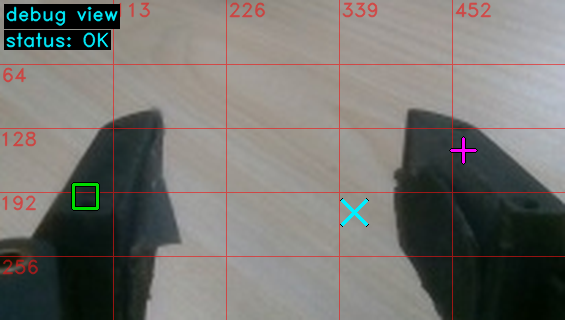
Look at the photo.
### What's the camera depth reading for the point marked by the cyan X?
17.4cm.

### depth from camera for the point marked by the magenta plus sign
8.7cm.

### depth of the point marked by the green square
7.3cm.

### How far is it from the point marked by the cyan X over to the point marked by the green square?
11.1cm.

